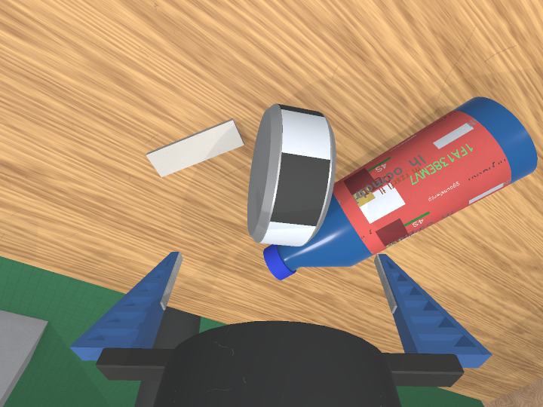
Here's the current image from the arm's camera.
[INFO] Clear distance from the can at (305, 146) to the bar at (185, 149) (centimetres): 0.8
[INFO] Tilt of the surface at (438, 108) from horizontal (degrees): 0
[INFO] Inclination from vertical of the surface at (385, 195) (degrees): 41
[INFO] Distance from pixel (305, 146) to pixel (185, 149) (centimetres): 10.1
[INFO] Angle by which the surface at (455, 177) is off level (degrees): 26
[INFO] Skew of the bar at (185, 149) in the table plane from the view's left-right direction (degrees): 20
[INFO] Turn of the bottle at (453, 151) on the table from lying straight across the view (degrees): 35
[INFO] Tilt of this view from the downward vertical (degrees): 35
